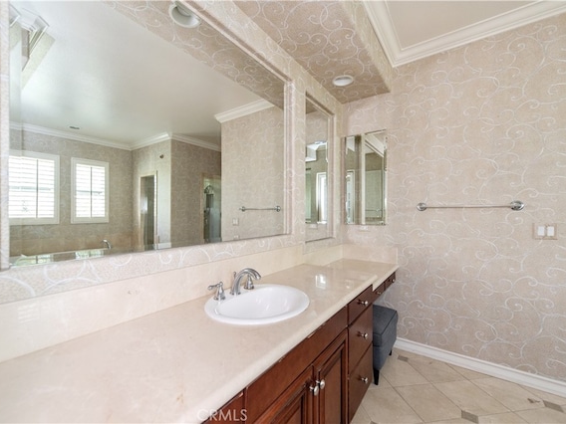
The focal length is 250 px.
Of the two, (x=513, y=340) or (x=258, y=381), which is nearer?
(x=258, y=381)

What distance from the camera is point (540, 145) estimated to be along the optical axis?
1737 mm

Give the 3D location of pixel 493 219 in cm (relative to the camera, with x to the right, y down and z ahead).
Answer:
(152, 5, 188)

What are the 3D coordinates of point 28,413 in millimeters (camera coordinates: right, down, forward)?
(-482, 381, 445)

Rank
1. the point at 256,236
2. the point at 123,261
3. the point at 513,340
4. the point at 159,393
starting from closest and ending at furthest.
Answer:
the point at 159,393
the point at 123,261
the point at 256,236
the point at 513,340

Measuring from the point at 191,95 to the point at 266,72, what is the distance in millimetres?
555

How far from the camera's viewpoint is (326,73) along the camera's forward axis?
192 cm

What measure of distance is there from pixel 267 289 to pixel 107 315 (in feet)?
2.22

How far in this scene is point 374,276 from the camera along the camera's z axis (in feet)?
5.31

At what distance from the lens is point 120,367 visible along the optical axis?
1.93 ft

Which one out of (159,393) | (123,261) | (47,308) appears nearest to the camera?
(159,393)

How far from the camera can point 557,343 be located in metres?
1.72

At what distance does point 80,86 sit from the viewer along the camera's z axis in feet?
2.68

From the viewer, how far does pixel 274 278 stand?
1435mm

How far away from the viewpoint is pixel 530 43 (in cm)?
178

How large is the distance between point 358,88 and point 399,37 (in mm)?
440

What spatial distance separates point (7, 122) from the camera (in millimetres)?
629

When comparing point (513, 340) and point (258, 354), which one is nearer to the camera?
point (258, 354)

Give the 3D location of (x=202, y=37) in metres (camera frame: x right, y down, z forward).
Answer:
(-0.40, -0.85, 1.19)

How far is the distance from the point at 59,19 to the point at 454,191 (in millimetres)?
2442

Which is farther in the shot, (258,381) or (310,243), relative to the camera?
(310,243)

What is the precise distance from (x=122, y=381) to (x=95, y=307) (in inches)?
12.9

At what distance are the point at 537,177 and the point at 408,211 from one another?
80 cm
